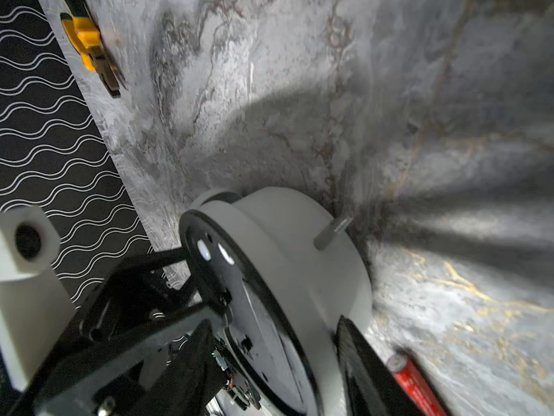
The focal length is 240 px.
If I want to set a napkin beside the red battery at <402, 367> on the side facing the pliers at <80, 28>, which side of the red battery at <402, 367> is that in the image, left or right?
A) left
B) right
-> A)
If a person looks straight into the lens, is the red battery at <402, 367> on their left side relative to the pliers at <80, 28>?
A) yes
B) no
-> A)
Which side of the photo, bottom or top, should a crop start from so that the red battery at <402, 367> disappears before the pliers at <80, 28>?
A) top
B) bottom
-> B)
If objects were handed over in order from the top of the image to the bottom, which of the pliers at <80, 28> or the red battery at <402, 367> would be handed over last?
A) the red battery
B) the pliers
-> A)
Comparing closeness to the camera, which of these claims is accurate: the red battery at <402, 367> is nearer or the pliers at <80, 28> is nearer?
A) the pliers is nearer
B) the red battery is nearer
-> B)
